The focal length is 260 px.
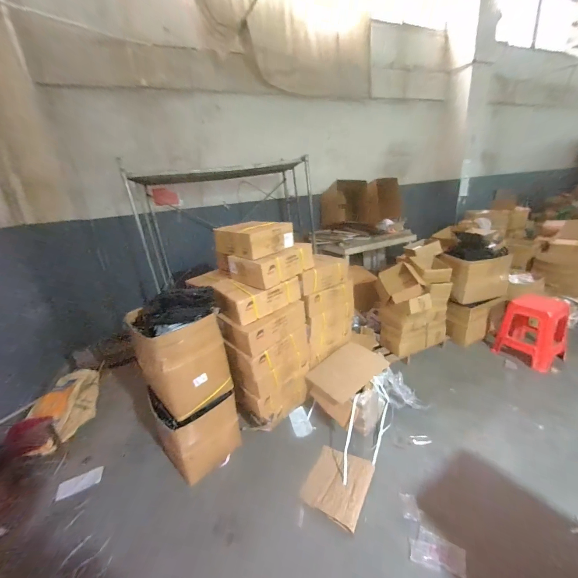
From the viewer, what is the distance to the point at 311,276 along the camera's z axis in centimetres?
178.0

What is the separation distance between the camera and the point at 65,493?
153.0cm

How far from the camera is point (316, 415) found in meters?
1.819

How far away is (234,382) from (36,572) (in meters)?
1.175

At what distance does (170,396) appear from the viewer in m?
1.388

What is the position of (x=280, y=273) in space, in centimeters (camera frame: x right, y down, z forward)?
(-5.2, -9.5, 160.4)

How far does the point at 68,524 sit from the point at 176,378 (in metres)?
0.959

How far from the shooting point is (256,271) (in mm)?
1541

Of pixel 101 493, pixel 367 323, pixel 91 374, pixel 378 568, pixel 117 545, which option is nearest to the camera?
pixel 378 568

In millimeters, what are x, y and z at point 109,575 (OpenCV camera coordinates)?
(-809, 1293, 1188)

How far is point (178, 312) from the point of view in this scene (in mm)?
1402

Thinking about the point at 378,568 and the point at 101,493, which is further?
the point at 101,493

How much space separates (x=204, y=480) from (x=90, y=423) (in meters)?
0.984

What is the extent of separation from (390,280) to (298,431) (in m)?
1.572

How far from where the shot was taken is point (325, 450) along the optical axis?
1587mm

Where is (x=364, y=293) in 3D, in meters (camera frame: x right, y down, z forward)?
(0.788, 0.043, 2.730)

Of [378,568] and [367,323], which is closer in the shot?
[378,568]

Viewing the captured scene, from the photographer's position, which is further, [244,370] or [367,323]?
[367,323]

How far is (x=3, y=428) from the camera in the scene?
5.622 ft

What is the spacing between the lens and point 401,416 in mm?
1732

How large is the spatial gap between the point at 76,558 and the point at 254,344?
4.204ft

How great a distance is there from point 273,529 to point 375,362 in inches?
47.00

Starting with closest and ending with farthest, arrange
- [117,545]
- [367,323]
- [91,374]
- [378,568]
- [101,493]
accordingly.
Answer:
[378,568] < [117,545] < [101,493] < [91,374] < [367,323]
